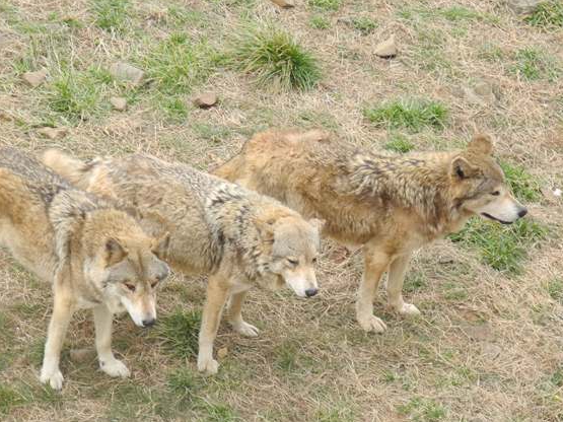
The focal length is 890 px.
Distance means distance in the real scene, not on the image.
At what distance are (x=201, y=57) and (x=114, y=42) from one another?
1.19 m

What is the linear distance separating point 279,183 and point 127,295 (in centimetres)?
228

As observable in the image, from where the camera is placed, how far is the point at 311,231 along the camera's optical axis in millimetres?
7932

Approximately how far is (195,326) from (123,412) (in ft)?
4.10

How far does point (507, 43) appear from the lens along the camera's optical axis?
12577 mm

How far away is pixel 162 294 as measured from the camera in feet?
29.4

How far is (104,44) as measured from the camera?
11.5 metres

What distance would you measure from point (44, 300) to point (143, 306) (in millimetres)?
1730

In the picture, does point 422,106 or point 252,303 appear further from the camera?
point 422,106

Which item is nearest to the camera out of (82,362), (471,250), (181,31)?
(82,362)

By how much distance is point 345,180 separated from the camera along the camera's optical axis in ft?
29.1

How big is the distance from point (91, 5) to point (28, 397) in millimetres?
6299

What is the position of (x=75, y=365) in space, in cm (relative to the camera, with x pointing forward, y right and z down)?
(798, -186, 140)

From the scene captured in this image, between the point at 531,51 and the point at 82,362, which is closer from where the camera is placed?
the point at 82,362

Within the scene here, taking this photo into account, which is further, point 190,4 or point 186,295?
point 190,4

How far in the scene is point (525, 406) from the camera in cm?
819

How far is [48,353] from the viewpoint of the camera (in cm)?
764

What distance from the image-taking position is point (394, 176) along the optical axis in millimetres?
8868

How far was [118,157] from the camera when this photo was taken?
8542 mm

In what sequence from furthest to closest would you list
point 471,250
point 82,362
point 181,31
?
point 181,31 → point 471,250 → point 82,362

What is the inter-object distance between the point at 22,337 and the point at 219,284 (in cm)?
187

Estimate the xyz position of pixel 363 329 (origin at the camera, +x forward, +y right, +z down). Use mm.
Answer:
(9020, 826, 1191)

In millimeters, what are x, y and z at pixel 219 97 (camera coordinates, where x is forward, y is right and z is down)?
(11078, -769, -1403)
